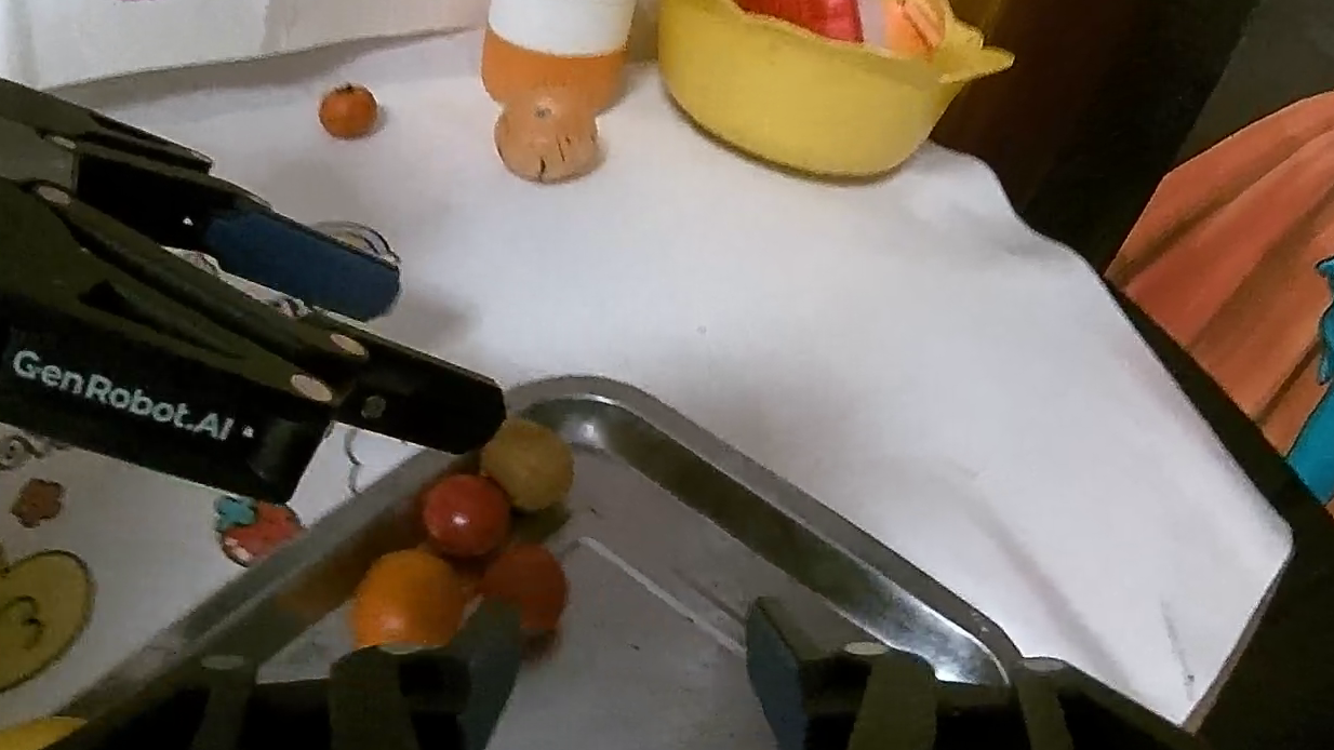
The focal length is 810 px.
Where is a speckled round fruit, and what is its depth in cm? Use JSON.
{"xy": [524, 459], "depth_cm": 23.8}
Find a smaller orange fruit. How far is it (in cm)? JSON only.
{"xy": [410, 596], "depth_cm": 19.0}
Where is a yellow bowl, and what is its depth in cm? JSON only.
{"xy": [813, 103], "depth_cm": 37.5}
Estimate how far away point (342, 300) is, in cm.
19.0
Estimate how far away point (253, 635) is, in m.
0.195
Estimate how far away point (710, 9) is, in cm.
35.5
